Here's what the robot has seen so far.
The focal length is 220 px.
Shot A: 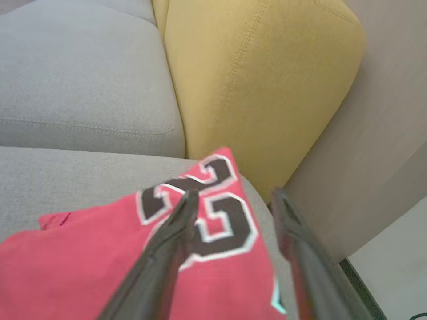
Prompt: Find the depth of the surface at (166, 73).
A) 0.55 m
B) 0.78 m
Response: B)

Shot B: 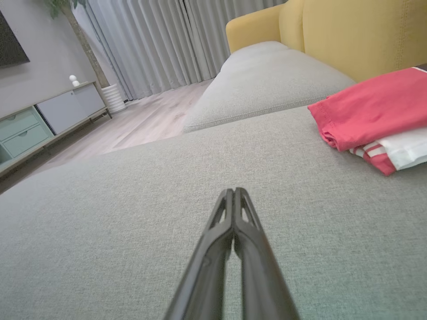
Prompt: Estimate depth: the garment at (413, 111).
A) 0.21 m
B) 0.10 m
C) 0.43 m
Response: A)

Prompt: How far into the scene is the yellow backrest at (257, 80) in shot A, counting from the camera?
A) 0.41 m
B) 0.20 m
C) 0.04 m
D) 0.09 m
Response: A)

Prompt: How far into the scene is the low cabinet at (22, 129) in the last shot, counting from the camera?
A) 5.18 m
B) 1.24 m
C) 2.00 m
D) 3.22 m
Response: C)

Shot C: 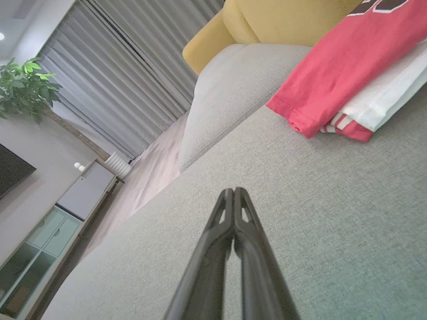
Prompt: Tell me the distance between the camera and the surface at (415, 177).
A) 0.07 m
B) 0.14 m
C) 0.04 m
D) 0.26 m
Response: B)

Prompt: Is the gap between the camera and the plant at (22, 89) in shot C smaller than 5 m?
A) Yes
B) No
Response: A)

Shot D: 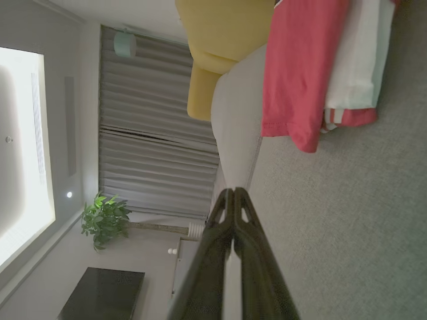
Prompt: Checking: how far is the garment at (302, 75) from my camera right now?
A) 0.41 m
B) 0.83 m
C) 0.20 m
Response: C)

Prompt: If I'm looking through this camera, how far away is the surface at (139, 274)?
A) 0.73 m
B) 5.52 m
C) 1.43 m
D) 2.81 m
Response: D)

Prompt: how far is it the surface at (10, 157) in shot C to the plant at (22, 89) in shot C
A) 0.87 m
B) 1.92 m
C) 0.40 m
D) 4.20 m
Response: A)

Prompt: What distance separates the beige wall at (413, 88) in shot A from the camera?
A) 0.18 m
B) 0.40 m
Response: B)

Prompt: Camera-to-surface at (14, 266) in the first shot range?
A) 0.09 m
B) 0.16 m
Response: B)

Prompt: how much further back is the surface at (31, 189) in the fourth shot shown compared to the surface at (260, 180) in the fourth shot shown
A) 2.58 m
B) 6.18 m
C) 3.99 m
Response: A)

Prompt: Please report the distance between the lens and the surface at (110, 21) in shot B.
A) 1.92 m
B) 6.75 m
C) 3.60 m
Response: C)

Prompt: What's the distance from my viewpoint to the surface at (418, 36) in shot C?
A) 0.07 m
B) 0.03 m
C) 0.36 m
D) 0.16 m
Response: D)

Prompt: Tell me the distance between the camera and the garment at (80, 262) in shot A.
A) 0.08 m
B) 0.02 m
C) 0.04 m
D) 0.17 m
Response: D)

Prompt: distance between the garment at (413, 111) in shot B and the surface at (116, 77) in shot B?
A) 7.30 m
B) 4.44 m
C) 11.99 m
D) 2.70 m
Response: B)

